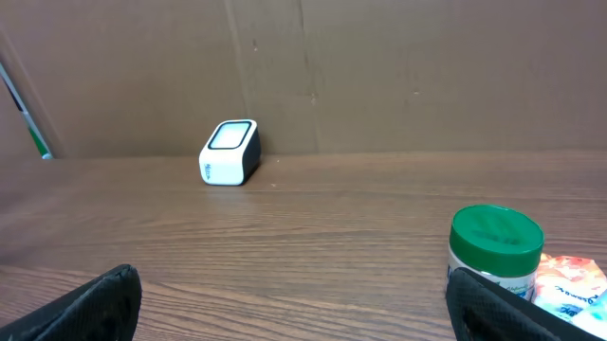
Of the orange packet located at (569, 283) and the brown cardboard wall located at (380, 65), the one farther from the camera is the brown cardboard wall.
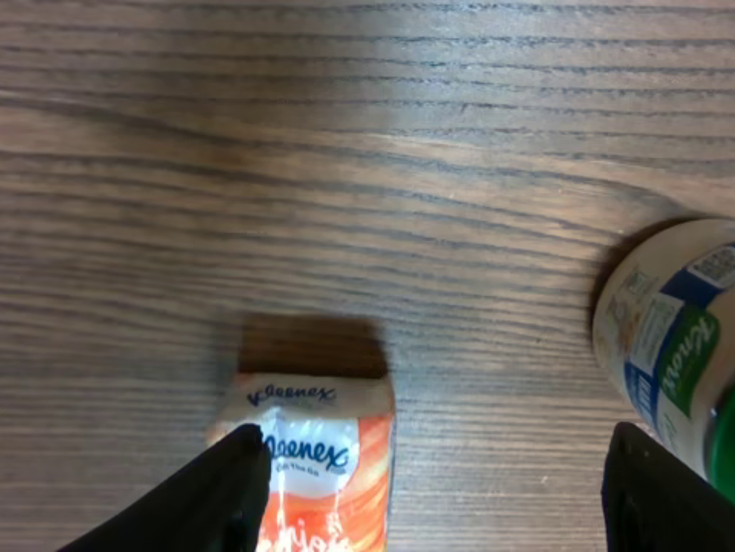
Of pixel (499, 525) and pixel (202, 365), the one farther from the camera is pixel (499, 525).
